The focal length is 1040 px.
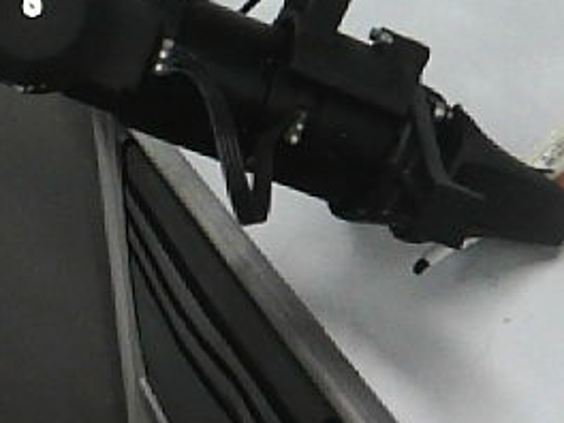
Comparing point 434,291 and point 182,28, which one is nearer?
point 182,28

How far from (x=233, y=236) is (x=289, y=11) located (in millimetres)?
238

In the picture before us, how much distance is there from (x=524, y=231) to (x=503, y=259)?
3.4 centimetres

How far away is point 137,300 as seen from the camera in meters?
1.011

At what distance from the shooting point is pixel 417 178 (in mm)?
380

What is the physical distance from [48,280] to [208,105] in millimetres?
880

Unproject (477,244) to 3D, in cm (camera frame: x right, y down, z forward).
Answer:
(8.6, 1.5, 47.1)

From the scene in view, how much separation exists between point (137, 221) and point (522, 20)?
1.613 ft

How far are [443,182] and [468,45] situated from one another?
0.561ft

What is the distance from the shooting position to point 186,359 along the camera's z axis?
2.843 feet

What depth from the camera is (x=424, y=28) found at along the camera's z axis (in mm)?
542

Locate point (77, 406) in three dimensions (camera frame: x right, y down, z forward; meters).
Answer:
(-0.261, 0.251, 1.319)

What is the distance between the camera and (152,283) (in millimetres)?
924

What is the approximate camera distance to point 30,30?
0.341 metres

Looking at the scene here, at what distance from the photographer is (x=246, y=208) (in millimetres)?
373

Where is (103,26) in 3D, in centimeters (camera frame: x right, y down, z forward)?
(-6.0, -6.2, 35.1)

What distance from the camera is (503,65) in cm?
49.5

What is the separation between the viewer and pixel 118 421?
1360mm

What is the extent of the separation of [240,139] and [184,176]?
0.937 feet
